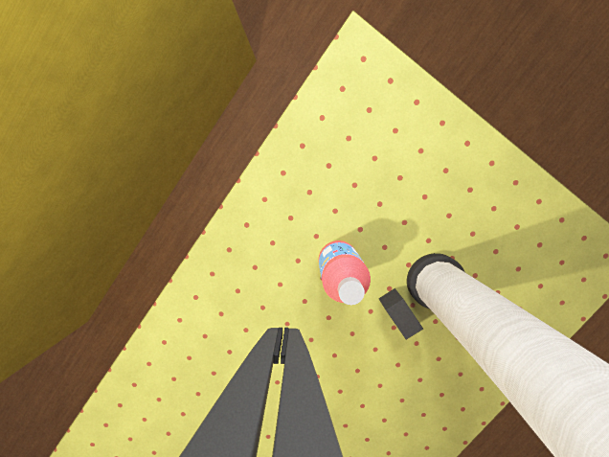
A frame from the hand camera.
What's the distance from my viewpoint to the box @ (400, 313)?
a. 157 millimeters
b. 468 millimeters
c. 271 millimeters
b
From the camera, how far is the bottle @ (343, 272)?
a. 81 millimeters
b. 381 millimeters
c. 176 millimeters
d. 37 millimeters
b
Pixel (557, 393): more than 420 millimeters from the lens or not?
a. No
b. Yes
a
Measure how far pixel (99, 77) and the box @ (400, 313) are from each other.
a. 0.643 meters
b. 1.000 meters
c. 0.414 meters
a
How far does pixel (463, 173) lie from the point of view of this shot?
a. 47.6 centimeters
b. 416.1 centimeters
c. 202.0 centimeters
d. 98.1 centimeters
a
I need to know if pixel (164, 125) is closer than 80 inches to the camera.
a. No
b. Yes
b
